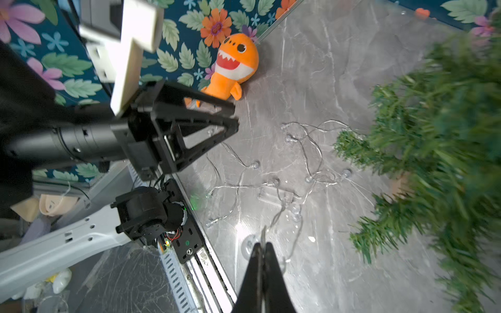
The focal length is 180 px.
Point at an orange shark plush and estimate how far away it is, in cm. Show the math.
Position in the image: (237, 62)
Edges: (216, 60), (252, 75)
Apparent size = √((252 − 216)² + (75 − 60)²) = 39 px
True size ≈ 9.9 cm
Depth = focal length × true size ÷ apparent size = 180 × 9.9 ÷ 39 = 45.7 cm
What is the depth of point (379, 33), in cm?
44.7
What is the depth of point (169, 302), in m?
0.398
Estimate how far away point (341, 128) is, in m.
0.404
